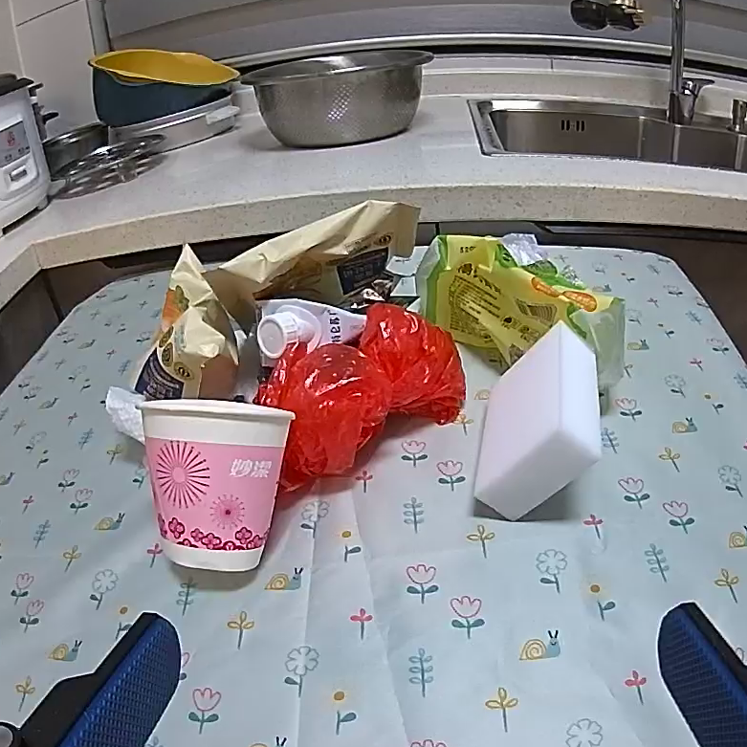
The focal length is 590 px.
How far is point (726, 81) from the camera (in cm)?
91.9
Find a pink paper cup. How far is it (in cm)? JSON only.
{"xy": [215, 482], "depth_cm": 28.1}
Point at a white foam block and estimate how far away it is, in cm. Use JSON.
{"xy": [541, 423], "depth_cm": 29.2}
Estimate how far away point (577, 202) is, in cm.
56.7
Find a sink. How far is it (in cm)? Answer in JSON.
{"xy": [651, 136], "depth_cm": 92.4}
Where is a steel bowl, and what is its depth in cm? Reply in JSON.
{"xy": [340, 97], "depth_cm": 66.8}
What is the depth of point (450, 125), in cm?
77.6
